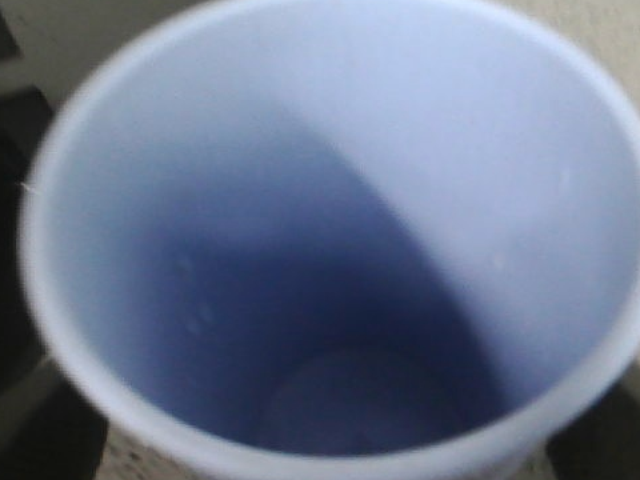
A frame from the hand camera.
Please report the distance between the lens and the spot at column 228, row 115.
It's roughly 117 mm from the lens.

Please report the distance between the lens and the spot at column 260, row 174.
It's roughly 126 mm from the lens.

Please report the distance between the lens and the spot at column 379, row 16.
It's roughly 109 mm from the lens.

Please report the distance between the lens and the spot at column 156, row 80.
It's roughly 107 mm from the lens.

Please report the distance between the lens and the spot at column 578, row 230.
It's roughly 97 mm from the lens.

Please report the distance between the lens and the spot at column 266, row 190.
It's roughly 130 mm from the lens.

